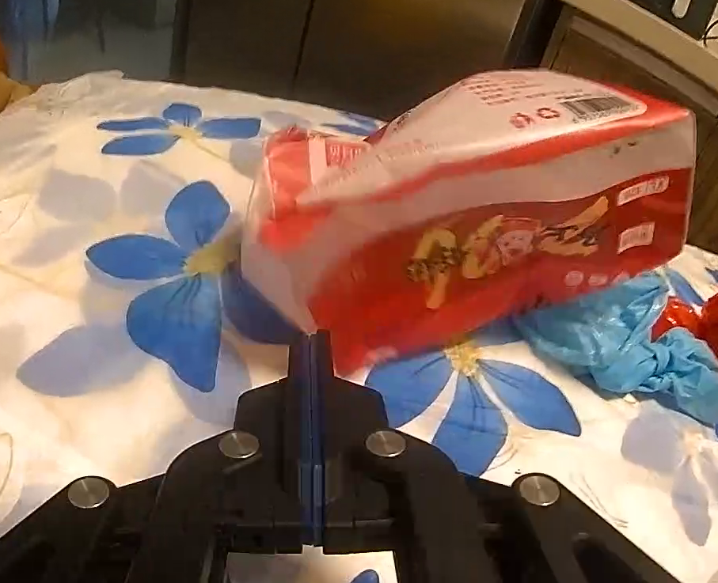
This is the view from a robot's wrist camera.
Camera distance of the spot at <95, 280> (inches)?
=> 6.4
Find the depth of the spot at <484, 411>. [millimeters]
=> 178
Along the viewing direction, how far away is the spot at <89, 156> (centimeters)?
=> 22.2
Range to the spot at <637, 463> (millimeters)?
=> 179
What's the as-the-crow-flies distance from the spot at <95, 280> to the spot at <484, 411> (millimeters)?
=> 154
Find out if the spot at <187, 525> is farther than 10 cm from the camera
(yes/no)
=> No.
